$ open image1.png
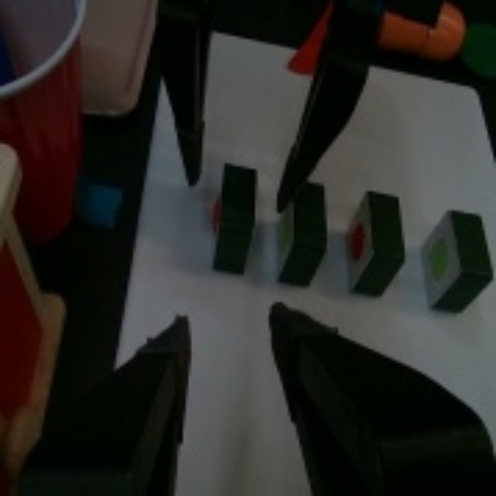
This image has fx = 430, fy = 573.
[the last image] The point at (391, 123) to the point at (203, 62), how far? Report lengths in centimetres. approx. 19 centimeters
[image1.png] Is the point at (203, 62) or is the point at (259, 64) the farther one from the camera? the point at (259, 64)
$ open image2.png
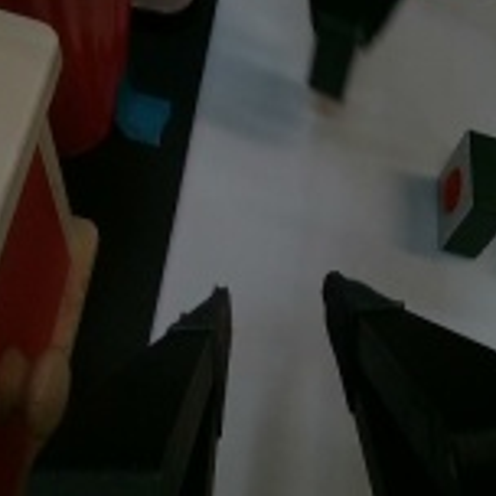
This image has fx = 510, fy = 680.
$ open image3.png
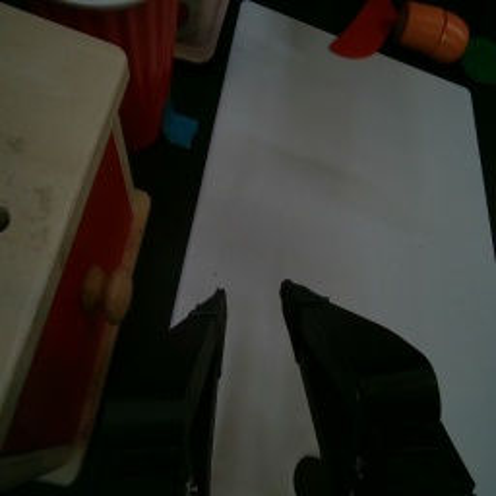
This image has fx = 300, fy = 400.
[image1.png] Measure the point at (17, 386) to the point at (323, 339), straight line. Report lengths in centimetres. approx. 15 centimeters
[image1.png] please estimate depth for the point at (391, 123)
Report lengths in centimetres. approx. 34 centimeters
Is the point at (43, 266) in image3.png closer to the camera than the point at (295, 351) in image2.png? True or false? true
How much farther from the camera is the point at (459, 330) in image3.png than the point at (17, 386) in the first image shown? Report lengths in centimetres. 5 centimeters
